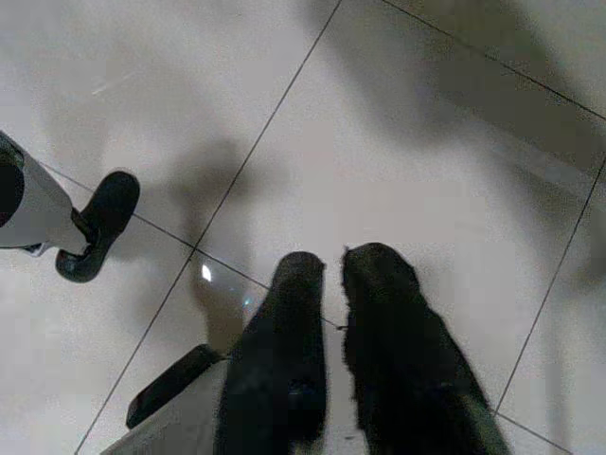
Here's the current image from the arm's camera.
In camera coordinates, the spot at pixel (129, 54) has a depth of 65.7 centimeters.
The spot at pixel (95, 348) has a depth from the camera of 61.1 centimeters.
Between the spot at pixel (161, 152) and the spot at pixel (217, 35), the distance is 23.1 centimeters.
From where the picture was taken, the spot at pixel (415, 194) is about 66.0 centimeters away.
